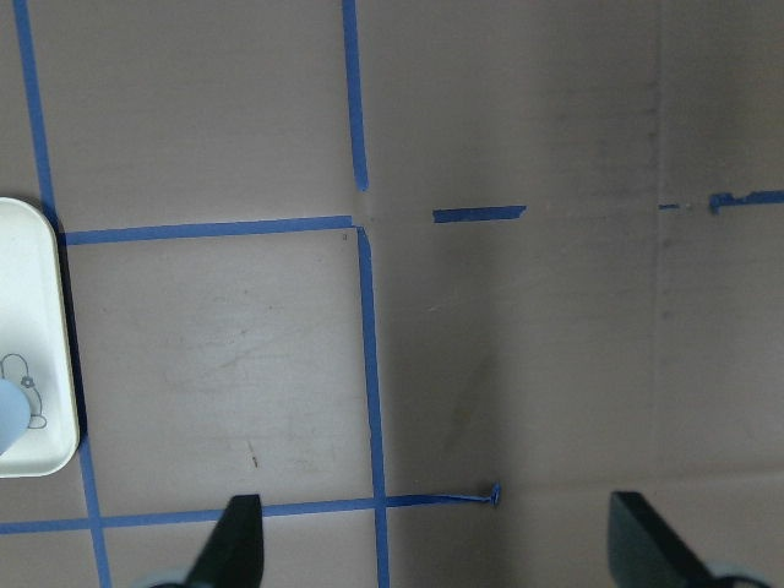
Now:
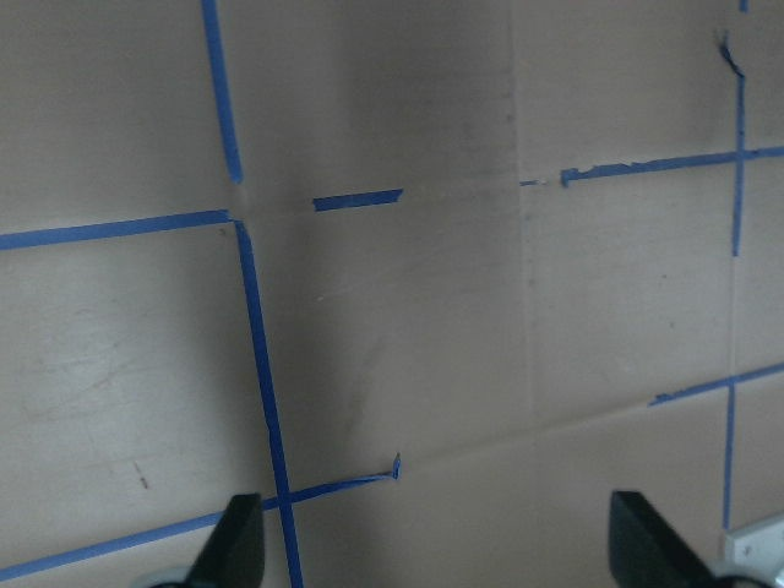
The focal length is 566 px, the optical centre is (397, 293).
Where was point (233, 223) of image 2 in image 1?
[355, 229]
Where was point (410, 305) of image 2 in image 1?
[524, 325]
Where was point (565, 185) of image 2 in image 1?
[714, 211]
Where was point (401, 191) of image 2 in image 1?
[524, 208]
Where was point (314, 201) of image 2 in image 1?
[433, 212]
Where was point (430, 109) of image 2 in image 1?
[562, 125]
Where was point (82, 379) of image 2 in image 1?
[213, 359]
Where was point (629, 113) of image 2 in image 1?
out of view
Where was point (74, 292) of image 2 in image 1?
[213, 280]
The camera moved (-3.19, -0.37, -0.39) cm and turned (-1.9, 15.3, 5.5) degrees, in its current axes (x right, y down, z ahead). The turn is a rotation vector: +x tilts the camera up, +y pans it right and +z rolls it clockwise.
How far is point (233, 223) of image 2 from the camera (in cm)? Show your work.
Match in image 1: (355, 229)
Lens distortion: small
Without the rotation = (355, 229) rotated by (1.9, -15.3, -5.5) degrees = (188, 218)
Parallax in x = 188 − 233 = -45 px
Pixels from centre = 188 − 397 = -209 px
Depth = (focal length × move right − pixels from centre × move ahead) / parallax = (566 × (-3.19) − (-209) × (-0.39)) / (-45) = (-1805.54 − 81.51) / (-45) = -1887.05 / (-45) = 41.9 cm
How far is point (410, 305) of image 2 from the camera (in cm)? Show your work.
Match in image 1: (524, 325)
Lens distortion: small
Without the rotation = (524, 325) rotated by (1.9, -15.3, -5.5) degrees = (372, 301)
Parallax in x = 372 − 410 = -38 px
Pixels from centre = 372 − 397 = -25 px
Depth = (focal length × move right − pixels from centre × move ahead) / parallax = (566 × (-3.19) − (-25) × (-0.39)) / (-38) = (-1805.54 − 9.75) / (-38) = -1815.29 / (-38) = 47.8 cm
